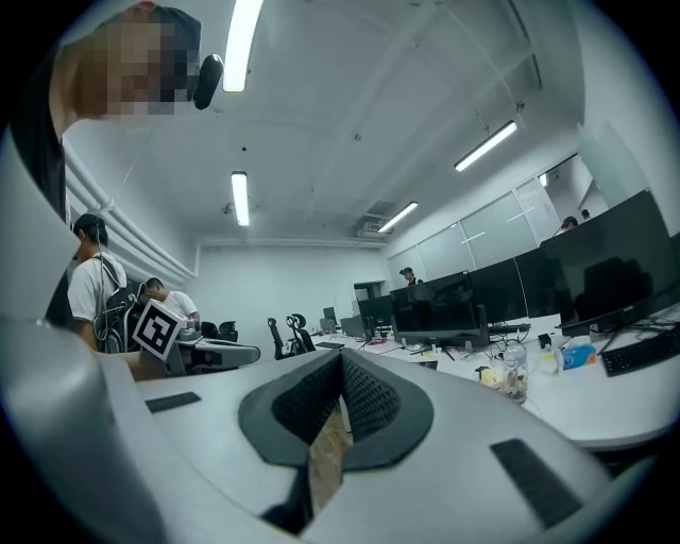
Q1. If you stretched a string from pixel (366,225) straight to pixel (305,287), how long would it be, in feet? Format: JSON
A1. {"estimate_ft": 7.3}

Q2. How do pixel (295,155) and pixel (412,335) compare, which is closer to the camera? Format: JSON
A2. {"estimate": "pixel (412,335)"}

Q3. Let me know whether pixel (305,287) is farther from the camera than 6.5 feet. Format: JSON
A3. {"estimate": true}

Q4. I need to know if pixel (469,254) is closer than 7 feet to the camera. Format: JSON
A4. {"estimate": false}

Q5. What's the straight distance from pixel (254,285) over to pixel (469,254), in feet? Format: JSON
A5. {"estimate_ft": 14.7}

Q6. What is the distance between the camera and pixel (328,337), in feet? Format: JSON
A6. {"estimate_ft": 7.5}

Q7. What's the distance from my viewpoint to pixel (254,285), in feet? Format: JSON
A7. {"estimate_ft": 10.7}

